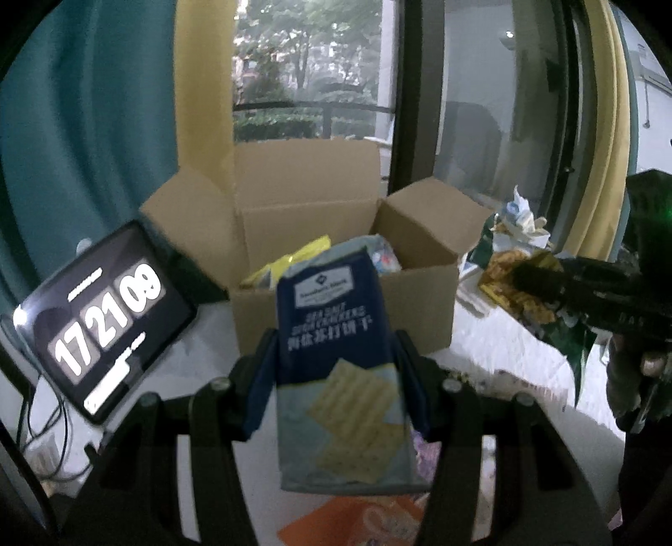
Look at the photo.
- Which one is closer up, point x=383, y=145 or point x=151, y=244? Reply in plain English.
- Weighing point x=383, y=145 against point x=151, y=244 for camera distance, the nearer is point x=151, y=244.
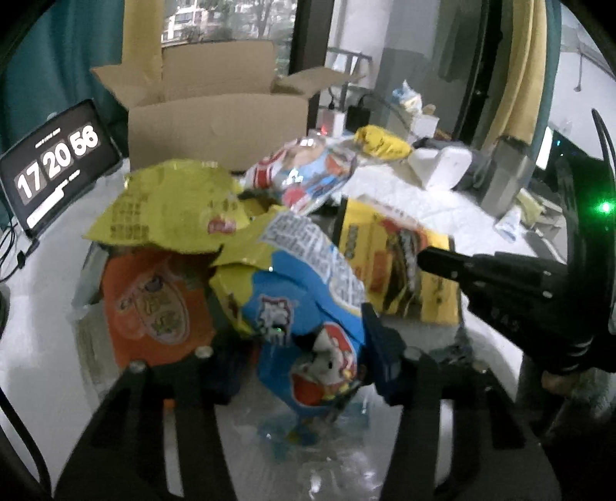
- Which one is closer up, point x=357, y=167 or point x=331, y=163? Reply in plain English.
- Weighing point x=357, y=167 against point x=331, y=163 for camera distance, the nearer is point x=331, y=163.
